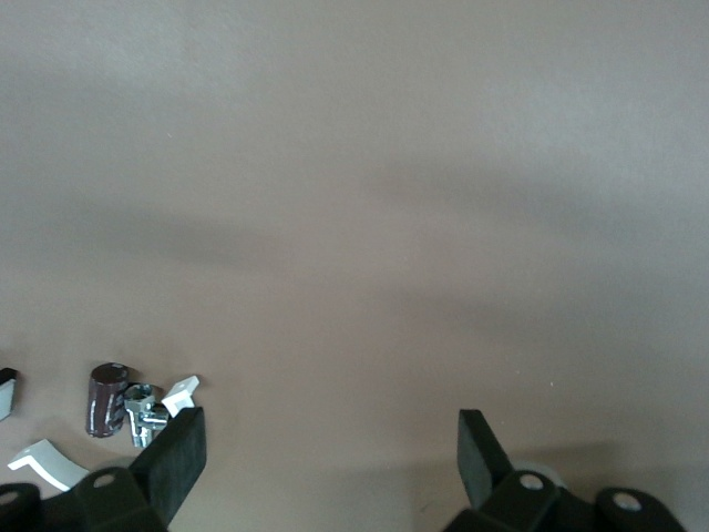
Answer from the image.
Operator: Give a pixel on the small brown cylinder, and its distance along the optical axis in inches. If something is missing from the image, reply "None".
Robot: (106, 399), 14.5 inches
Operator: The spot at (307, 145) — depth (inches)?
Robot: 12.7 inches.
Operator: which is nearer, the spot at (493, 511) or the spot at (267, 462)
Robot: The spot at (493, 511).
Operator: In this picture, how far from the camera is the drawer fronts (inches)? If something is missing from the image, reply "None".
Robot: None
